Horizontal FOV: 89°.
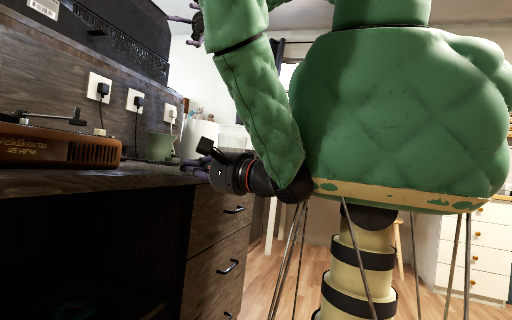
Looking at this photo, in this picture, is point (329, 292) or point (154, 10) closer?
point (329, 292)

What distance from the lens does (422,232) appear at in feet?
7.21

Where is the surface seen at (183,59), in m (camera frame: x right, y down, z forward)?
(-0.947, -1.312, 3.397)

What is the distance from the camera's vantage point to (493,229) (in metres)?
1.75

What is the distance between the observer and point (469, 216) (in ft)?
1.30

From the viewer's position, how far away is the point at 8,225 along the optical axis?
675 millimetres

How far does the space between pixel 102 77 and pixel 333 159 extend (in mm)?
826

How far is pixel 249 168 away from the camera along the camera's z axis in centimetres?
46.5

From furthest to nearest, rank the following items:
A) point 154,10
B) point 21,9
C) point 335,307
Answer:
point 154,10 → point 21,9 → point 335,307

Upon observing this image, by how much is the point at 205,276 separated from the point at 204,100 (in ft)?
9.08

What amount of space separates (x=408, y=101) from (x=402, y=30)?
0.10m

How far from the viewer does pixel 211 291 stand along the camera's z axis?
2.760 ft

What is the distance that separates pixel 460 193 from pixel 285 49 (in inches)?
116.05

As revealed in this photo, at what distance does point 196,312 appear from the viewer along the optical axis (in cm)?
75.6

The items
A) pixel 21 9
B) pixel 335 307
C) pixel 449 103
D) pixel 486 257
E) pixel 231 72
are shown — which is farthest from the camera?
pixel 486 257

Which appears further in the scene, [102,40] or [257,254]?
[257,254]

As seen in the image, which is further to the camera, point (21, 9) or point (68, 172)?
point (21, 9)

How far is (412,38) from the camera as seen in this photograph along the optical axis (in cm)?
35.8

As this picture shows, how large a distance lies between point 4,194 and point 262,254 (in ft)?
6.95

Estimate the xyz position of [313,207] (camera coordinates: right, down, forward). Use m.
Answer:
(0.603, 0.498, 2.728)

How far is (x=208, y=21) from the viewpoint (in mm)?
296

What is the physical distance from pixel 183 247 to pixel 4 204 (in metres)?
0.47

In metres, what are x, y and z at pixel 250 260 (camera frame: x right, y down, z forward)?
(-0.043, 0.794, 2.056)
